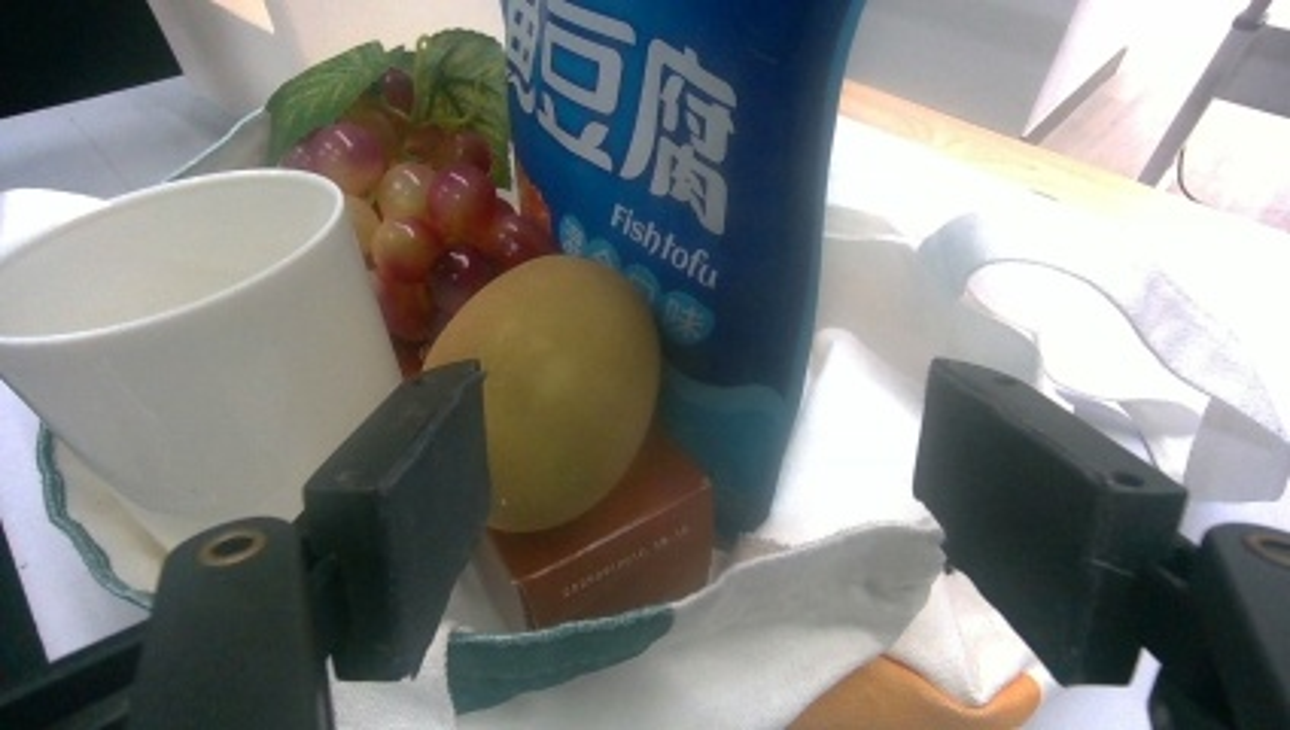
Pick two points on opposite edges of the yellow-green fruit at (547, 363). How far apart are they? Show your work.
Physical size ≈ 5.3 cm
Endpoints: (511, 271), (601, 497)
Size in pixels = √((601 - 511)² + (497 - 271)²) = 243 px
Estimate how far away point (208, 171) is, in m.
0.211
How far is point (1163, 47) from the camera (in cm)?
208.2
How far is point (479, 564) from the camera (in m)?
0.170
